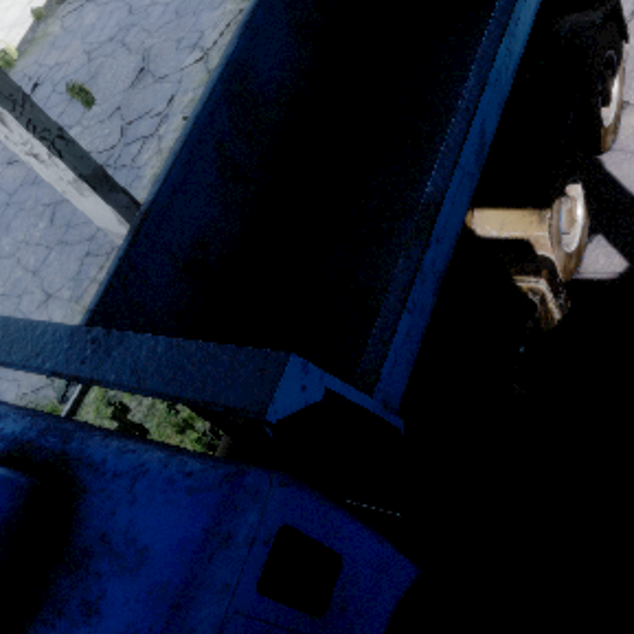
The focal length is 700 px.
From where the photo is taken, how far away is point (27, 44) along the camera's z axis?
59.1 feet

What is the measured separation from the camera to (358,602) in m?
3.83

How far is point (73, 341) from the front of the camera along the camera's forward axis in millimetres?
4129

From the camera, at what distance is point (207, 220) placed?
20.9 feet

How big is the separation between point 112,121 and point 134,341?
35.8 ft

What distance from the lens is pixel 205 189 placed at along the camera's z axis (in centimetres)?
638

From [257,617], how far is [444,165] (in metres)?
2.94

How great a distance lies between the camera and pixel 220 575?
2.97 meters

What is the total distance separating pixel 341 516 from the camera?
367 cm

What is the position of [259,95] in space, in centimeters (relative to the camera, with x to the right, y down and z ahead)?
(-55, -208, 689)

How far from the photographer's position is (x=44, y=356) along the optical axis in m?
4.19

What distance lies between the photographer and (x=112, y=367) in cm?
383

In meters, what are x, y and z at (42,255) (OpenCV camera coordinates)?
(-4.82, -1.02, 12.40)

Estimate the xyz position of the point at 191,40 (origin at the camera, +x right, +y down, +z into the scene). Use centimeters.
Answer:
(-239, -518, 1381)

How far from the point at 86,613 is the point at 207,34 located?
41.1ft
